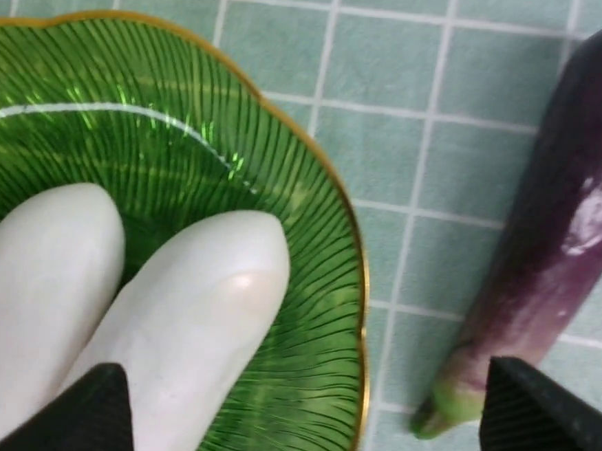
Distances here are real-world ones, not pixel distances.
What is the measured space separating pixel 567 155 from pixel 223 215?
12.1 cm

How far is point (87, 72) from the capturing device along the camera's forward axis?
0.241m

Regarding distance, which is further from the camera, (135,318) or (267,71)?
(267,71)

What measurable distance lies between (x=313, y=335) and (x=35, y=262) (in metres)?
0.106

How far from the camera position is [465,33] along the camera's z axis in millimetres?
257

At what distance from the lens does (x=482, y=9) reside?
257mm

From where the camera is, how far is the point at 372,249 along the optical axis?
254 millimetres

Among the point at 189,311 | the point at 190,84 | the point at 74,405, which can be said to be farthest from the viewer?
the point at 190,84

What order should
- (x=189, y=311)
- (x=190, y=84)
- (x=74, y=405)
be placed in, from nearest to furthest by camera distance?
(x=74, y=405)
(x=189, y=311)
(x=190, y=84)

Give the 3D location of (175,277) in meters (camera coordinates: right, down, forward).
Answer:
(-0.043, 0.018, 0.211)

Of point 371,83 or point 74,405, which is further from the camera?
point 371,83

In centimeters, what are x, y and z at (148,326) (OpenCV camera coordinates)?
(-5.1, 3.4, 20.7)

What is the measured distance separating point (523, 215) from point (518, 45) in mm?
73

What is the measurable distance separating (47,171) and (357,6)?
14.7 centimetres

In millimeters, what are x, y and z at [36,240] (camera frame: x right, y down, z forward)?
(-94, 5, 221)

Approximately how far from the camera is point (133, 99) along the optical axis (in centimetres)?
24.6

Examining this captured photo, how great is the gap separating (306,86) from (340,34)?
0.025 meters

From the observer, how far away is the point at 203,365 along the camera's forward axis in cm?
20.4

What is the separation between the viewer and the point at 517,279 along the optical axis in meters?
0.220

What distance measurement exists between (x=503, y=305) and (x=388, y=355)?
52mm

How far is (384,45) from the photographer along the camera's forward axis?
0.260 metres

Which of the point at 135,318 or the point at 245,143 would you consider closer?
the point at 135,318

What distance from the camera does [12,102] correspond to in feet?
0.814
